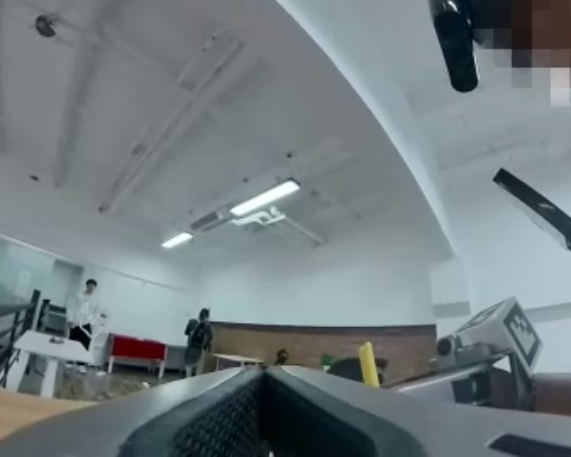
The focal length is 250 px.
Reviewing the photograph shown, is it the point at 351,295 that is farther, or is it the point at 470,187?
the point at 351,295

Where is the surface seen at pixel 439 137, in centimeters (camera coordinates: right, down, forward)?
(180.3, -106.1, 273.1)

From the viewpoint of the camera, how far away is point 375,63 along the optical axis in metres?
1.747

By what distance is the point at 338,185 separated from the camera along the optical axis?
149.21 inches

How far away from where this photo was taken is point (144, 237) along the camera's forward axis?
18.441 ft

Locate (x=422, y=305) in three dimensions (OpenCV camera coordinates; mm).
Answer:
(1788, 972, 3066)

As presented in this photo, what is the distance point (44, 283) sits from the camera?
481.1 cm

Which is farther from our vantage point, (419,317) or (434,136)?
(419,317)

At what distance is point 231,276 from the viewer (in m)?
5.541

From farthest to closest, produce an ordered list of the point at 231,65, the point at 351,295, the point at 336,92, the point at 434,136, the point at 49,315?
1. the point at 49,315
2. the point at 351,295
3. the point at 434,136
4. the point at 231,65
5. the point at 336,92

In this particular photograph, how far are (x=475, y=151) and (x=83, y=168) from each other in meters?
6.194

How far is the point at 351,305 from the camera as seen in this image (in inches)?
144.43

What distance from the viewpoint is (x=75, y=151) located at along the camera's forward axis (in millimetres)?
3510

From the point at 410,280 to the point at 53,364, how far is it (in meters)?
3.959

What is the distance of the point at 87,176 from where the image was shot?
4.170 m

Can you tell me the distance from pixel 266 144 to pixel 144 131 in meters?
1.636

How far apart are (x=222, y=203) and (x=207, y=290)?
8.227 ft

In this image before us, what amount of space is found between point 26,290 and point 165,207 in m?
4.411

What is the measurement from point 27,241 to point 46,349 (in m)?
4.564

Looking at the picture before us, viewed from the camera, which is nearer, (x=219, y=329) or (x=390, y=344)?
(x=390, y=344)

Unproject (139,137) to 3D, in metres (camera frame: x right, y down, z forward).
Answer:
(-1.959, -1.271, 3.079)

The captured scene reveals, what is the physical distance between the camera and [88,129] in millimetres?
3093

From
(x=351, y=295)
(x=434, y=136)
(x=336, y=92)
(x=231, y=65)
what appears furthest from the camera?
(x=351, y=295)
